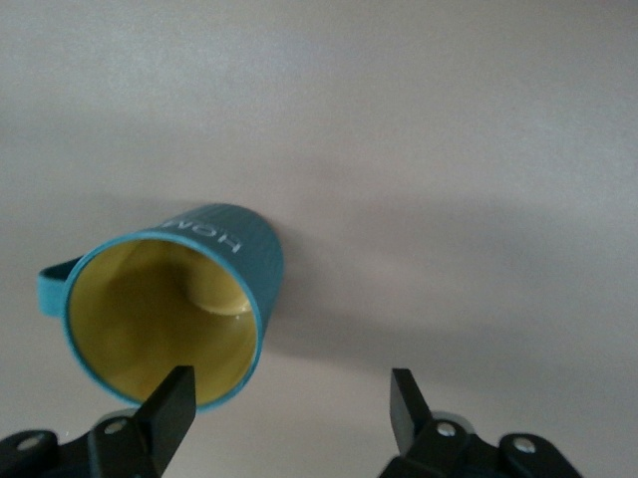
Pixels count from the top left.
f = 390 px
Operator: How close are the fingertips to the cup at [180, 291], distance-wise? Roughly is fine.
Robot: around 12 centimeters
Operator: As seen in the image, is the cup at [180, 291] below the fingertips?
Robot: no
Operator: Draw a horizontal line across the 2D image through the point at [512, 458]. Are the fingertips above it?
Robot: yes
